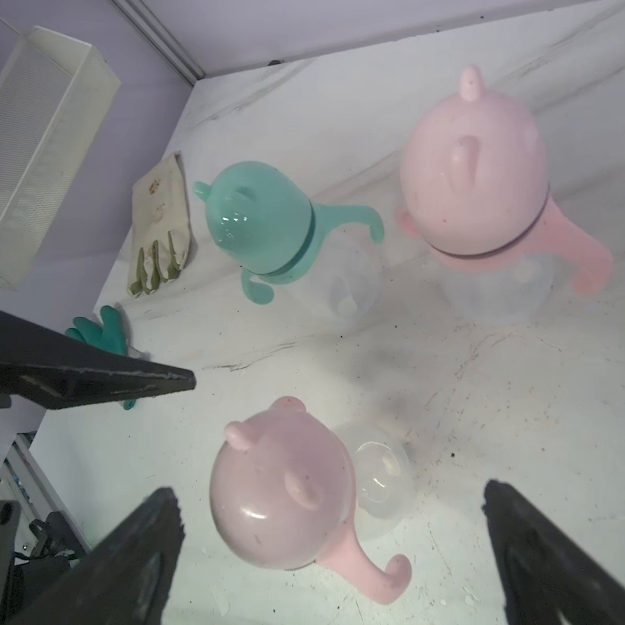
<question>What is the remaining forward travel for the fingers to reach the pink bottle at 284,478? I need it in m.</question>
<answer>0.038 m</answer>
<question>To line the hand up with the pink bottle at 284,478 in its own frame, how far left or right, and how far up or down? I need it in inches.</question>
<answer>0.8 in left; 1.5 in down</answer>
